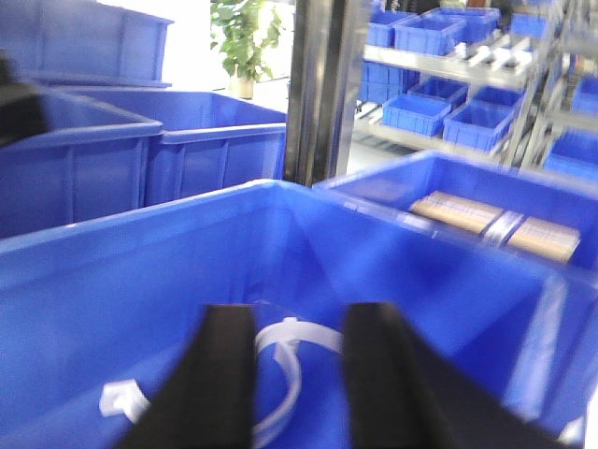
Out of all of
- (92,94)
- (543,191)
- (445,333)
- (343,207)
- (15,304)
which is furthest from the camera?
(92,94)

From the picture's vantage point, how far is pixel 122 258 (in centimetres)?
38.4

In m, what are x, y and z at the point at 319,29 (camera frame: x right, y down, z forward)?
(0.031, -0.284, 0.752)

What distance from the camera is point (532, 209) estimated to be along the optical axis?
0.83m

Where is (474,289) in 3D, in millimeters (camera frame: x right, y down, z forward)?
(166, 80, 444)

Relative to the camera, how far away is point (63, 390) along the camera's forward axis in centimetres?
37.2

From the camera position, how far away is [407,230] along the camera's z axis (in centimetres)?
47.4

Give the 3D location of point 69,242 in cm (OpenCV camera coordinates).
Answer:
(-16.7, 2.7, 33.9)

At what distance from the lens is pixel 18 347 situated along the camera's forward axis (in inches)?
12.93

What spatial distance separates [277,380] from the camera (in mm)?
451

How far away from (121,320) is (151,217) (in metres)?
0.09

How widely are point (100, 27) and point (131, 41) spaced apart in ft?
0.26

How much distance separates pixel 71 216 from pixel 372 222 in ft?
1.22

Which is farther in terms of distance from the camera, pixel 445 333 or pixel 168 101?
pixel 168 101

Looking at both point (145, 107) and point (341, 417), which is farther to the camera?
point (145, 107)

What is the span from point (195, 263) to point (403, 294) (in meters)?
0.22

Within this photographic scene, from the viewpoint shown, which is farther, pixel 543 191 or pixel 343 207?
pixel 543 191

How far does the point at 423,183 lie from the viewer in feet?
2.91

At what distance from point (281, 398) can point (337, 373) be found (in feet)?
0.28

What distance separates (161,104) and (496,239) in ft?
2.38

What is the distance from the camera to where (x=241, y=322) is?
0.10 meters

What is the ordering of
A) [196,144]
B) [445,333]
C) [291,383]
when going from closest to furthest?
[291,383] < [445,333] < [196,144]

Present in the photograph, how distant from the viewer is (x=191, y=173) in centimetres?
72.2
